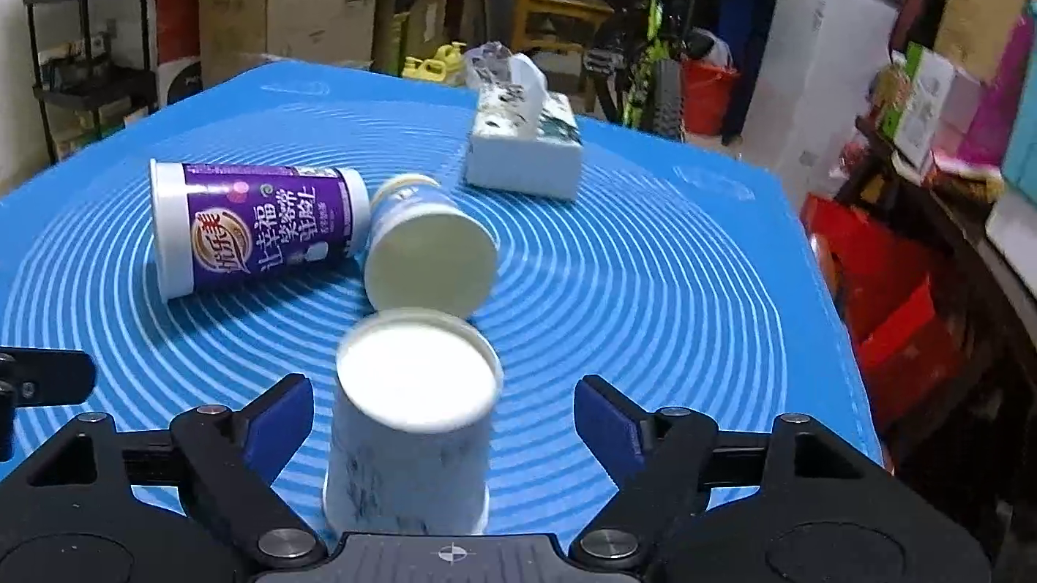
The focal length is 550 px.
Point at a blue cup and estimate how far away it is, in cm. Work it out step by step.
Position in the image: (427, 246)
Opposite edges: (367, 238), (497, 252)
Size in pixels = sqrt((497 - 367)**2 + (252 - 238)**2) = 131 px
Real size ~ 6.7 cm
Depth = focal length * real size / size in pixels = 550 * 6.7 / 131 = 28.1 cm
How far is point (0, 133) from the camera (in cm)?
101.2
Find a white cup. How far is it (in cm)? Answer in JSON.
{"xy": [410, 439], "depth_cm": 15.0}
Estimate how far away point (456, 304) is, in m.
0.291
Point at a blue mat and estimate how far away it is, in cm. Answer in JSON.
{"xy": [709, 257], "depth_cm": 39.6}
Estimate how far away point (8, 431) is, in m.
0.110
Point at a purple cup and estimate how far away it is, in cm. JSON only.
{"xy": [255, 227], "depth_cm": 27.6}
